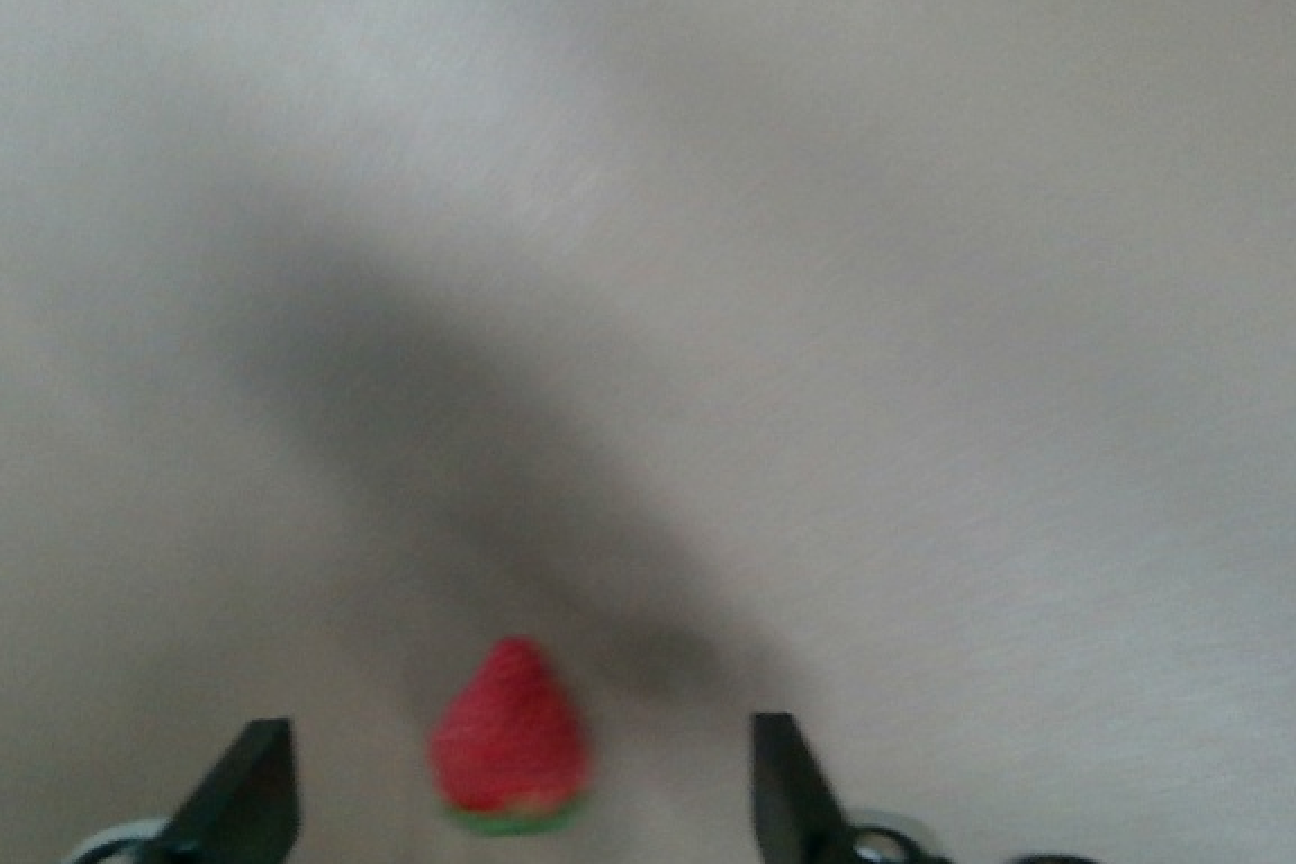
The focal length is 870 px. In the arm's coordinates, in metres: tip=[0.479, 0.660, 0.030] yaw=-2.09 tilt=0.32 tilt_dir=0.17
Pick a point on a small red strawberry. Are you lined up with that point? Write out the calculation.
Small red strawberry: pixel (511, 743)
Spot straight below the gripper: (561, 706)
Gap right in the image ≈ -0.009 m
Gap up in the image ≈ -0.008 m
Image right, in the arm's axes = (cos(yaw), sin(yaw)) = (cos(-2.09), sin(-2.09)) = (-0.496, -0.868)
Image up, in the arm's axes = (-sin(yaw), cos(yaw)) = (0.868, -0.496)
Move = gap right × image right + gap up × image up = -0.009 × (-0.496, -0.868) + (-0.008) × (0.868, -0.496) = (-0.002, 0.012) m
New position = tip + move = (0.479, 0.660) + (-0.002, 0.012) = (0.477, 0.672) m
Length of the move = √((-0.002)² + 0.012²) = 0.012 m
Lined up (within 0.02 m)? 0.012 < 0.02, so yes
